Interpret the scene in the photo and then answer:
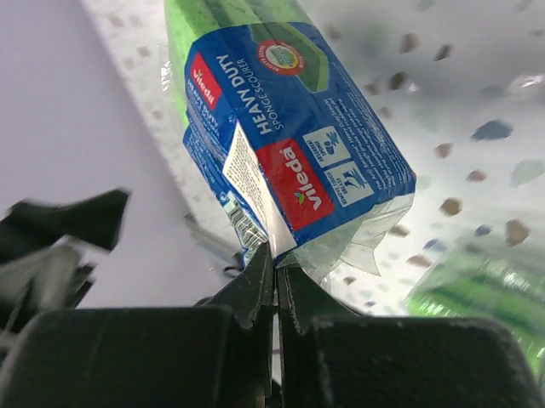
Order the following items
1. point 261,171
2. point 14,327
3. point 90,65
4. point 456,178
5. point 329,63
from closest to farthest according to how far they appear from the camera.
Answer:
point 261,171
point 329,63
point 456,178
point 14,327
point 90,65

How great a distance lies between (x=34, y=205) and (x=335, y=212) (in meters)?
0.33

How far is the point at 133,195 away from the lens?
2.107 ft

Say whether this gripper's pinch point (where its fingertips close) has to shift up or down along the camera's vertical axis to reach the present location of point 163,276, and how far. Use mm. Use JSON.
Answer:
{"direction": "down", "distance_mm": 128}

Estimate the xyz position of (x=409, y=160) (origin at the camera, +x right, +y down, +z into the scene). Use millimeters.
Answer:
(88, -33, 227)

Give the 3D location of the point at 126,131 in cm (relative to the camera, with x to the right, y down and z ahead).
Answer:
(-27.9, -14.2, 60.8)

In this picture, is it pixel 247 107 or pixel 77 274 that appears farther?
pixel 77 274

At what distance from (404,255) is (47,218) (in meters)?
0.33

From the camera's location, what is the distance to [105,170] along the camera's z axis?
23.64 inches

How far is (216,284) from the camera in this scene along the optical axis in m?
0.82

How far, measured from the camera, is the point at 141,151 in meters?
0.63

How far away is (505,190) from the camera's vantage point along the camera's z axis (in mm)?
190

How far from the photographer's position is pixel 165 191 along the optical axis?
2.241 feet

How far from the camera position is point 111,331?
3.2 cm

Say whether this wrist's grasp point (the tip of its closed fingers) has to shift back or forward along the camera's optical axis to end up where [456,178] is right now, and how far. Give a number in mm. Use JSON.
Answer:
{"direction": "forward", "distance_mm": 59}

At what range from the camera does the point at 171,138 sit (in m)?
0.54

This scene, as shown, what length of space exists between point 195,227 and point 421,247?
534mm

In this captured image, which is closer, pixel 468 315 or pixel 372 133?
pixel 468 315

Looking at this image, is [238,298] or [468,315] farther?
[238,298]

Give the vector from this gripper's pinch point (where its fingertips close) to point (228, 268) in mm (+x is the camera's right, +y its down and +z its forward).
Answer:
(-95, 95, 490)

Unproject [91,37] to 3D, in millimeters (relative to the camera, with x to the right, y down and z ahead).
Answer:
(-305, -279, 537)

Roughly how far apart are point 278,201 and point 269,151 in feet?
0.06

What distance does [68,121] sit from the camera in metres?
0.55

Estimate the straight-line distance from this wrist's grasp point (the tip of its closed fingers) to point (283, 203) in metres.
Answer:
0.04

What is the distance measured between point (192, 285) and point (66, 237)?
0.48 metres

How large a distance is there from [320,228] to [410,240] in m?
0.19

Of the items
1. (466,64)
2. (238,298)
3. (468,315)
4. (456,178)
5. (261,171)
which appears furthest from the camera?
(456,178)
